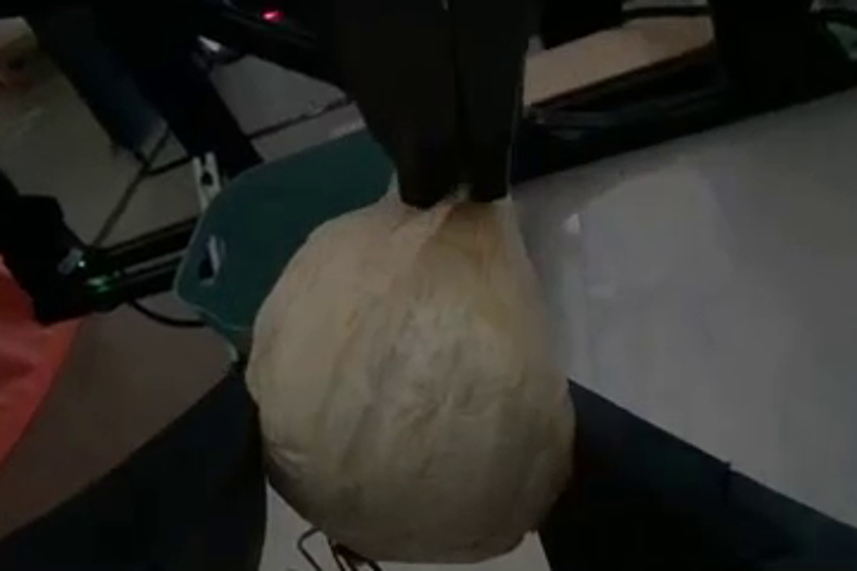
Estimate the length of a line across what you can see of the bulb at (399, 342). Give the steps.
Physical size: about 4.6 cm
Edges: (367, 208), (453, 562)
Size in the image = sqrt((453 - 367)^2 + (562 - 208)^2) = 364 px
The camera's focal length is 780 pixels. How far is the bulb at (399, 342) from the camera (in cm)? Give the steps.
Depth = focal length * physical size / size in the image = 780 * 4.6 / 364 = 9.9 cm
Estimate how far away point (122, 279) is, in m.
0.703
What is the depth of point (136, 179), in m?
3.276
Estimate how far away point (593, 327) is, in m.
0.409
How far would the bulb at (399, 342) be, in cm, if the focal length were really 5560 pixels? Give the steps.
Depth = focal length * physical size / size in the image = 5560 * 4.6 / 364 = 70.3 cm
